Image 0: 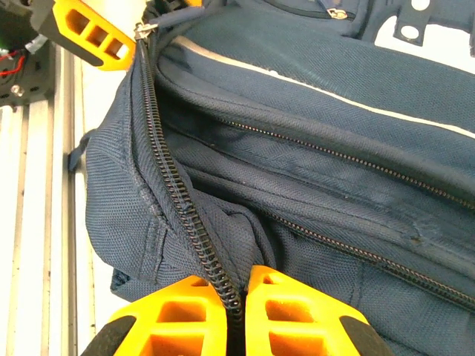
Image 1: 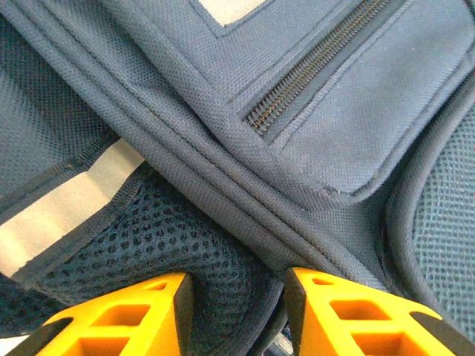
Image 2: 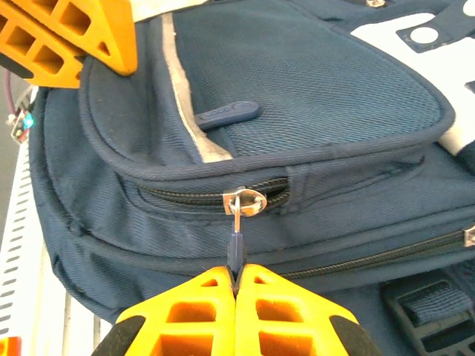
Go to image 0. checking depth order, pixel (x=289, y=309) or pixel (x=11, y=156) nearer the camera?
pixel (x=289, y=309)
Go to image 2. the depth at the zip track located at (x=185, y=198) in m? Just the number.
0.106
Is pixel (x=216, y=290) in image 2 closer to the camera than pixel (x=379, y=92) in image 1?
yes
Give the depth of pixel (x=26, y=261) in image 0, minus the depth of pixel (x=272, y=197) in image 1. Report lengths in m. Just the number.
0.188
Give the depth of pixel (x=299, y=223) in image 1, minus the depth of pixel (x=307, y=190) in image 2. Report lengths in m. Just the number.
-0.023
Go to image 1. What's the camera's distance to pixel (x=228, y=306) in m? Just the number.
0.089
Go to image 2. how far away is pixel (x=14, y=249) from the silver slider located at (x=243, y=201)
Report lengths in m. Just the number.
0.314
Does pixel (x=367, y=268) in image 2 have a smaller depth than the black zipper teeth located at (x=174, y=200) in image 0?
no
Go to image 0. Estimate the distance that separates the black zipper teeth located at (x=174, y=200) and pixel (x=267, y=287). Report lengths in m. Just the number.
0.033
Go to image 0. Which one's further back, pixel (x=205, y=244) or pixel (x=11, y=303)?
pixel (x=11, y=303)
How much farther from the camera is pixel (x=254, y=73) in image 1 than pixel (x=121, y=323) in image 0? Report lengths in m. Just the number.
0.023
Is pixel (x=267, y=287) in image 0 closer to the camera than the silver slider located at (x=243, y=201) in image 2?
yes
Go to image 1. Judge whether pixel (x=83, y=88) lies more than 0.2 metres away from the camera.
no
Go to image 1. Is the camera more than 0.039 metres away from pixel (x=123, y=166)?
yes
